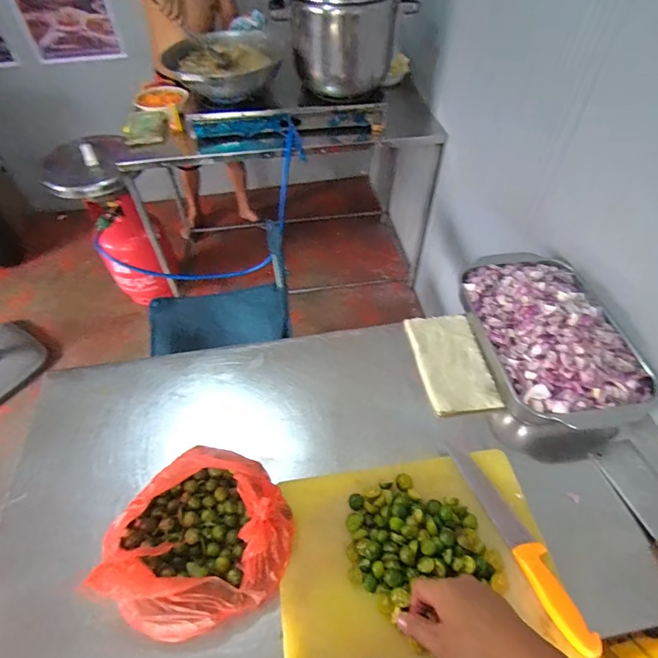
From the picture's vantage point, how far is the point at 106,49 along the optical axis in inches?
77.19

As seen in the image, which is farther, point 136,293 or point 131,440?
point 136,293

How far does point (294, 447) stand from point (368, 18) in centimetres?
126.8

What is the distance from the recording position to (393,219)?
7.625ft

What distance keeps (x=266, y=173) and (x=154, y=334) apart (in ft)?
4.104

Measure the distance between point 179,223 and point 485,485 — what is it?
6.992ft

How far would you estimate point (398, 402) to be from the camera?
2.634 feet

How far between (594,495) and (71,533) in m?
0.924

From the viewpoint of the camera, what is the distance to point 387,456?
748 millimetres

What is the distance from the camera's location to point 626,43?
73.1cm

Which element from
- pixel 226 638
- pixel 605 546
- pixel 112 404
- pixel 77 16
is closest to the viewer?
pixel 226 638

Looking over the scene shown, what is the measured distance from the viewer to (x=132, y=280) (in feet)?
6.265

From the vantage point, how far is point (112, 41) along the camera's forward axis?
6.295 feet

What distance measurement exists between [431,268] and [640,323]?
108.4cm

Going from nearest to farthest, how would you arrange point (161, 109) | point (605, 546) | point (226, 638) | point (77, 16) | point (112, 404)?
point (226, 638) < point (605, 546) < point (112, 404) < point (161, 109) < point (77, 16)

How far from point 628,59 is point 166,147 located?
138.8 cm

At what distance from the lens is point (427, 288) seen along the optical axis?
1.918 meters

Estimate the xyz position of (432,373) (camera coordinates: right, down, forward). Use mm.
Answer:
(211, 91, 842)

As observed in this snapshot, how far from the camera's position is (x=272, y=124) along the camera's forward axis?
1468 mm

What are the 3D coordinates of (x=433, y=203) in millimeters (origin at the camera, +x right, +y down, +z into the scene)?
(428, -513, 1692)

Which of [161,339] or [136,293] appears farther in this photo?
[136,293]

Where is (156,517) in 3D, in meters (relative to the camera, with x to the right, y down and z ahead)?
(-0.277, 0.302, 0.662)
